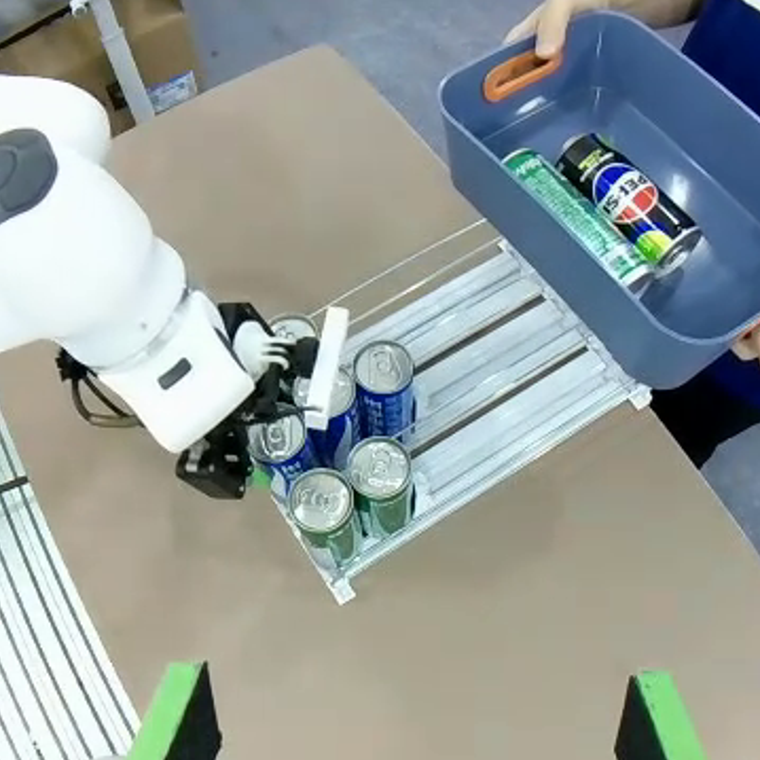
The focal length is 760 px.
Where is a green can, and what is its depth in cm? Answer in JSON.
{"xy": [380, 464], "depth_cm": 59.7}
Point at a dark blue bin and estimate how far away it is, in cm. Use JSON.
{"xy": [625, 85], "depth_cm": 57.5}
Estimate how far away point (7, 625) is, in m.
0.829
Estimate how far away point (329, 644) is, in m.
0.689
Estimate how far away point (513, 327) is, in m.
0.793
